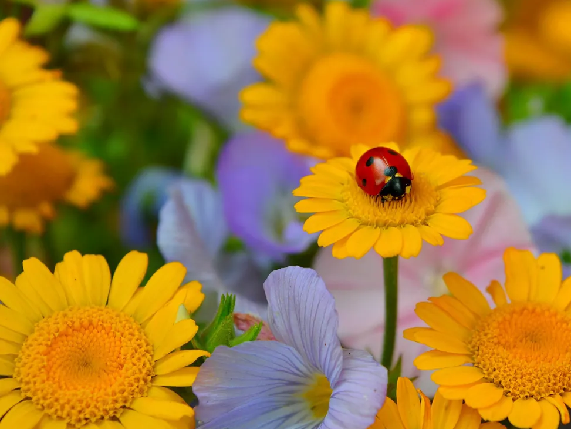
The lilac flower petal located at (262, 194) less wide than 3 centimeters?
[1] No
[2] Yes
[2]
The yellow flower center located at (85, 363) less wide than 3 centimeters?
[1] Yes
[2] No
[1]
